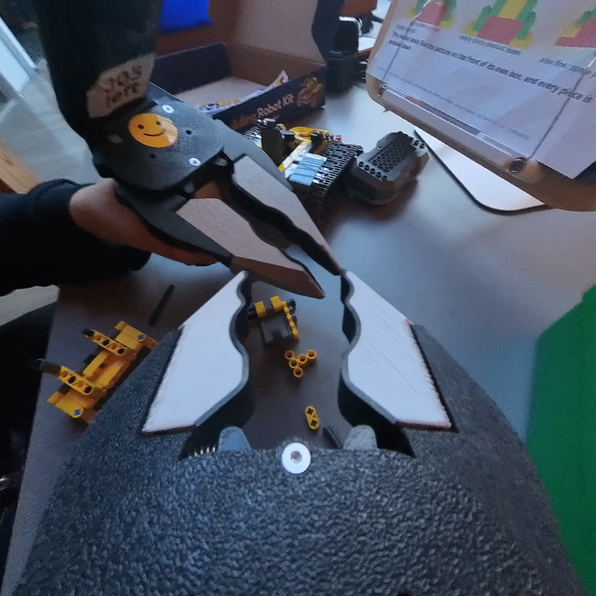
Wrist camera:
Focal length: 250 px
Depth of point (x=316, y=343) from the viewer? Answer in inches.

8.5 inches

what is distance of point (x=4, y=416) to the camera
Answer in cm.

28.6 centimetres

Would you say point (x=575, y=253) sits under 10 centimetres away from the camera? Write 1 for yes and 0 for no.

0

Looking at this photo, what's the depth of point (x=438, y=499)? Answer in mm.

46 millimetres

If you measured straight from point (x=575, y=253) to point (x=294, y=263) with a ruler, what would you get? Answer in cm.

28.1 centimetres

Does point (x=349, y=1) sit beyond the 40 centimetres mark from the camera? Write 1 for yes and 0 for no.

1

